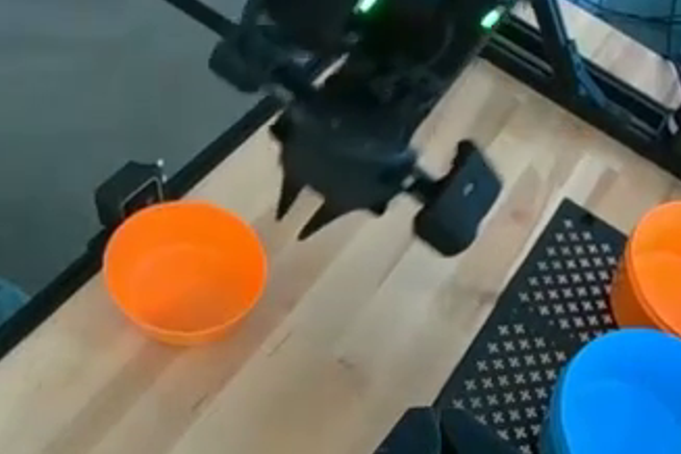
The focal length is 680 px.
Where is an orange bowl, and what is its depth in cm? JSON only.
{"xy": [186, 253], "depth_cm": 56.2}
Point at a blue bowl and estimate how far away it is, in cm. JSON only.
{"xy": [652, 434], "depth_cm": 39.8}
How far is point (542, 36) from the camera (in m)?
0.727
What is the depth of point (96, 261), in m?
0.546
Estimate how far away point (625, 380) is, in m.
0.414
